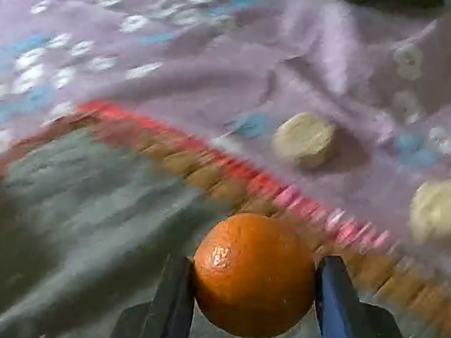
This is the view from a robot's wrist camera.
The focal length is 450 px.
**To keep the beige chunk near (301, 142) in view, which half of the photo should you cover, the right or left?**
left

**Suppose both were swapped for identical balls at the same spots. Which ball would appear tinier, the beige chunk or the orange near (252, 264)?**
the beige chunk

**If the camera moved only as far as the beige chunk is away, would it still fall short of the orange near (252, 264)?**
no

**Scanning the photo bottom row first and moving up, which gets encountered later, the beige chunk or the orange near (252, 264)?**
the beige chunk

